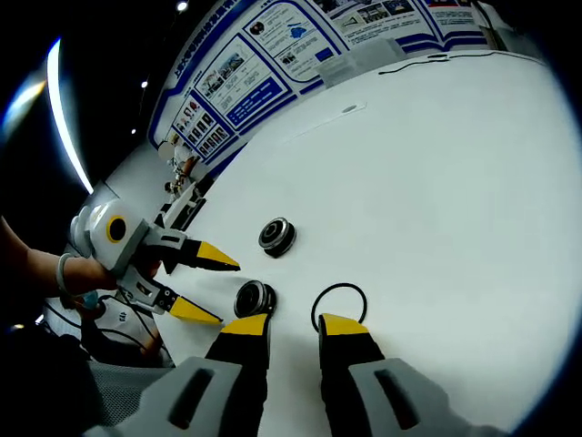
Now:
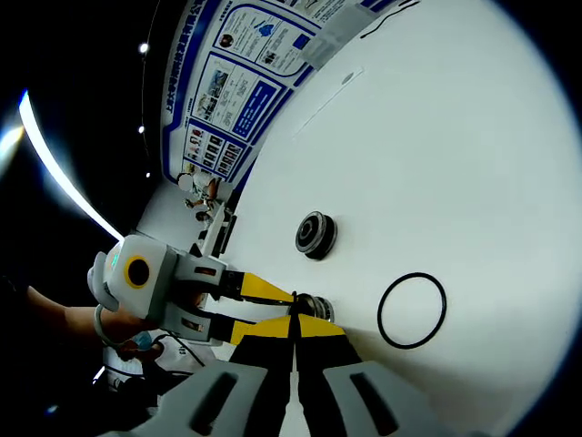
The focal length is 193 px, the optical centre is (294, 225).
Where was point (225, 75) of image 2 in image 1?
[241, 60]
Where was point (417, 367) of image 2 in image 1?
hidden
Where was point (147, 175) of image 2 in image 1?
[133, 131]
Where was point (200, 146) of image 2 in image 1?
[191, 119]
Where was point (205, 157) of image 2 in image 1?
[192, 133]
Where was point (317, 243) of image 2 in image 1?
[277, 243]
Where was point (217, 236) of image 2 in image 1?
[180, 213]
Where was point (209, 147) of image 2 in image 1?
[199, 123]
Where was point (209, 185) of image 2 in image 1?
[187, 161]
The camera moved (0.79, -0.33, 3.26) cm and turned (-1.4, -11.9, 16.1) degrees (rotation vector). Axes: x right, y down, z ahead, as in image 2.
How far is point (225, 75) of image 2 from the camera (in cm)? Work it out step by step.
In image 1: (241, 60)
Lens distortion: too large to triangulate
Depth by eye ≈ 163.3 cm
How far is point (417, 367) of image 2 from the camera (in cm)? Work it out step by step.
In image 1: hidden, so can't triangulate
Depth by eye ≈ 6.3 cm
